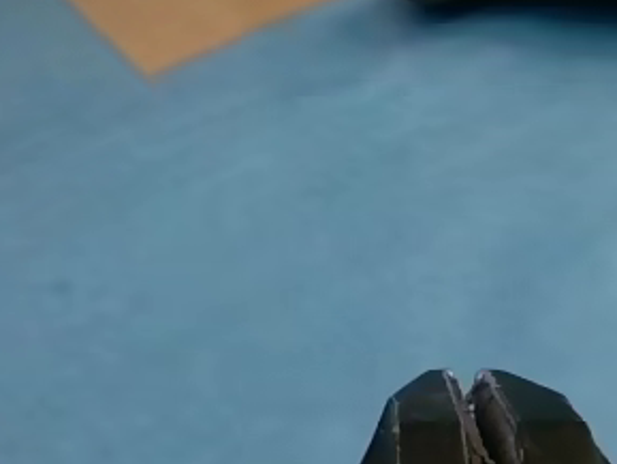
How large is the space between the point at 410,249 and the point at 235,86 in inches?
5.04

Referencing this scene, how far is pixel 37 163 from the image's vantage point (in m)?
0.322

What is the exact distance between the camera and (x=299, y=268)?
24.9 centimetres

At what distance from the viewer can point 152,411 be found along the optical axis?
0.214 meters

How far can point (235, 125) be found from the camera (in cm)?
31.9

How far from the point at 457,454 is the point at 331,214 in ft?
0.634

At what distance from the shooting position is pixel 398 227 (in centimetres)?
25.5

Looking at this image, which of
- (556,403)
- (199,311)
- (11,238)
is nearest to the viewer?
(556,403)

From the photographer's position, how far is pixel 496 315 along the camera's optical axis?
8.60 inches

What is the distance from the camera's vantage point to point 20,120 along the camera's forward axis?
0.353m

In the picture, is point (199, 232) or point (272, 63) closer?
point (199, 232)

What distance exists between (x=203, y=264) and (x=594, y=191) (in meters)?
0.118

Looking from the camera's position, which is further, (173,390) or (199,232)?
(199,232)

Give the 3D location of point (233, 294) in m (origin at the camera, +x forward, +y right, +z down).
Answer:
(0.246, -0.021, 0.018)

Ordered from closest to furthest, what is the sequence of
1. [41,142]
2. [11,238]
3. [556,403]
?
[556,403] < [11,238] < [41,142]

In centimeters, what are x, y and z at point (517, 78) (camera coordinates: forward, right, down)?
(30.6, 7.5, -5.4)

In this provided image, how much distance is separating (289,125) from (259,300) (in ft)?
0.300

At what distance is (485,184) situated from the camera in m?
0.263

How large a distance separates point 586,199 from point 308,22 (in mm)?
168

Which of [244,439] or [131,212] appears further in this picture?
[131,212]

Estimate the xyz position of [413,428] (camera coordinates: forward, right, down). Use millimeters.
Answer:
(79, 10, 19)

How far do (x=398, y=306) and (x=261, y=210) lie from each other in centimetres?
6.6

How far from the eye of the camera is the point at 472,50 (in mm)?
327
